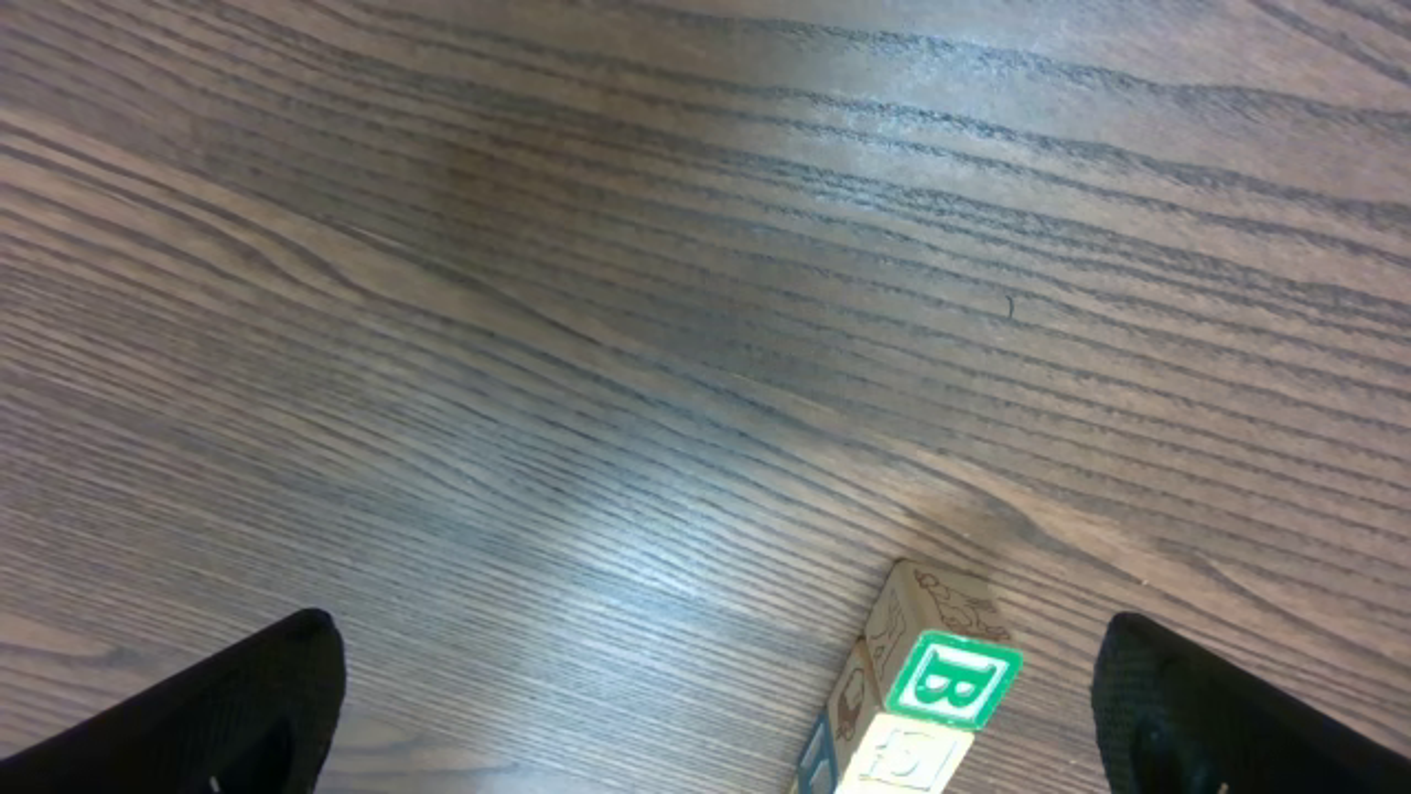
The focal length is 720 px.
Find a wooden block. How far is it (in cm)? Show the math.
Pixel: (933, 631)
Endpoints: (865, 628), (1018, 668)
Span in the image = √((1018 − 865)² + (668 − 628)²) = 158 px
Actual span ≈ 4.4 cm
Depth = focal length × actual span / span in the image = 720 × 4.4 / 158 = 20.1 cm
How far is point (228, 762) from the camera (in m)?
0.070
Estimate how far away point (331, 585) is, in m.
0.218
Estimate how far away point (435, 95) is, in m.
0.163
